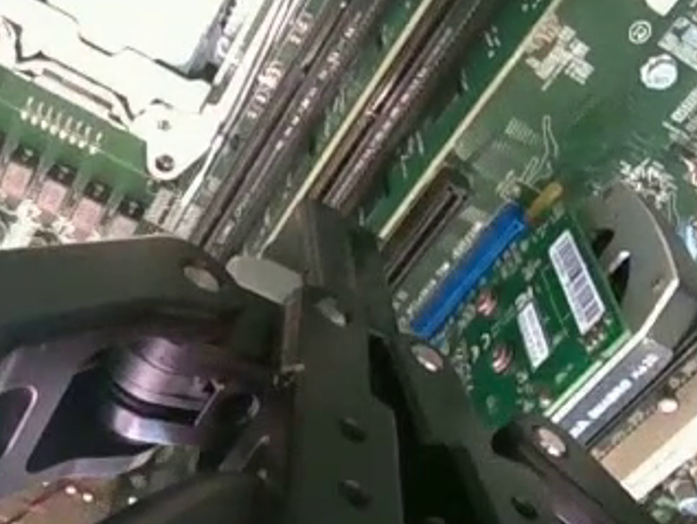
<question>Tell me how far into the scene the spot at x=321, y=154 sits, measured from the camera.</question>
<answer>Somewhere near 22.5 cm.</answer>
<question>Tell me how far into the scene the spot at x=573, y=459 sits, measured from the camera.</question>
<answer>Somewhere near 12.4 cm.</answer>
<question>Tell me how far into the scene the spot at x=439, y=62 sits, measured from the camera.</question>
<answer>Somewhere near 21.1 cm.</answer>
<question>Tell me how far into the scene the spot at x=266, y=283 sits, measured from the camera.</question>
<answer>Somewhere near 13.8 cm.</answer>
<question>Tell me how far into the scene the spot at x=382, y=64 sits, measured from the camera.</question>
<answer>Somewhere near 21.1 cm.</answer>
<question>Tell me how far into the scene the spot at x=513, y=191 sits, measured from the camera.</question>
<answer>Somewhere near 23.4 cm.</answer>
